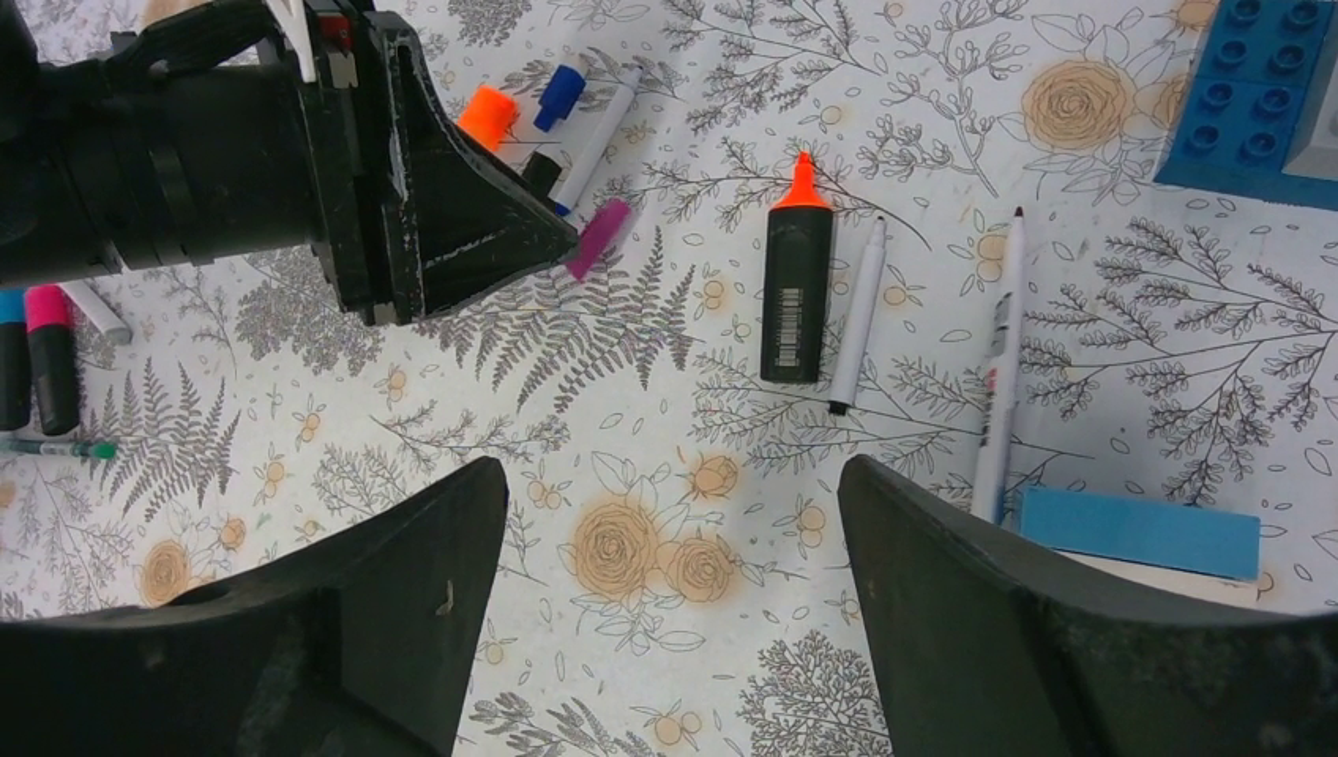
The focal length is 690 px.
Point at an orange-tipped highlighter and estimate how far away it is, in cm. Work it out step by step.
Pixel: (800, 220)
Edge pixels: (786, 381), (807, 154)
Apparent span = √((807 - 786)² + (381 - 154)²) = 228 px
True span ≈ 10.0 cm
Depth = focal length · true span / apparent span = 690 · 10.0 / 228 = 30.3 cm
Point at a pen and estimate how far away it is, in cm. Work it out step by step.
Pixel: (876, 251)
Edge pixels: (837, 413), (882, 217)
Apparent span = √((882 - 837)² + (413 - 217)²) = 201 px
True span ≈ 8.4 cm
Depth = focal length · true span / apparent span = 690 · 8.4 / 201 = 28.8 cm
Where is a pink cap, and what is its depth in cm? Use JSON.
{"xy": [52, 308], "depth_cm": 46.1}
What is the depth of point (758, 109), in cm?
31.8
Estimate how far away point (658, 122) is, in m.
0.335
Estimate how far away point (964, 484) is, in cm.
25.9
